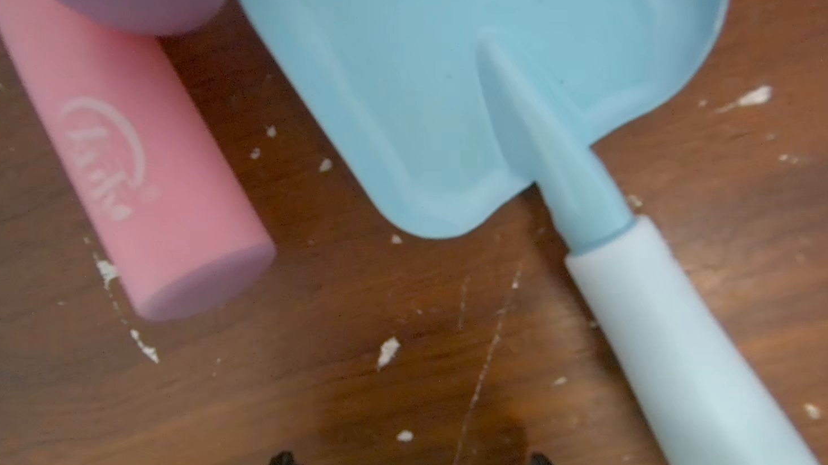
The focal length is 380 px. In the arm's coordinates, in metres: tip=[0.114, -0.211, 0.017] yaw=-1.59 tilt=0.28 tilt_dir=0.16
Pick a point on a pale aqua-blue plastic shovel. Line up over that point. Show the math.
Pale aqua-blue plastic shovel: pixel (479, 27)
Spot straight below the gripper: (407, 441)
Error right in the picture ~ 0.016 m
Error up in the picture ~ 0.093 m
Picture right, in the arm's axes = (cos(yaw), sin(yaw)) = (cos(-1.59), sin(-1.59)) = (-0.019, -1.000)
Picture up, in the arm's axes = (-sin(yaw), cos(yaw)) = (1.000, -0.019)
Move = error right * picture right + error up * picture up = 0.016 * (-0.019, -1.000) + 0.093 * (1.000, -0.019) = (0.093, -0.018) m
Goal = tip + move = (0.114, -0.211) + (0.093, -0.018) = (0.207, -0.229) m
Distance to move = sqrt(0.093**2 + (-0.018)**2) = 0.095 m
Lined up before the move (within 0.02 m)? 0.095 >= 0.02, so no
